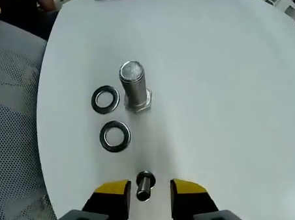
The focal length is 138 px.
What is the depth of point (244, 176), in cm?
13.6
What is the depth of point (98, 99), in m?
0.164
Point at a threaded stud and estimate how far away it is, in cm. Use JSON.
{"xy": [133, 86], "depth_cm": 10.1}
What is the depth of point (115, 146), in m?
0.150
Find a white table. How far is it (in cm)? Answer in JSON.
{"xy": [234, 82], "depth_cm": 16.3}
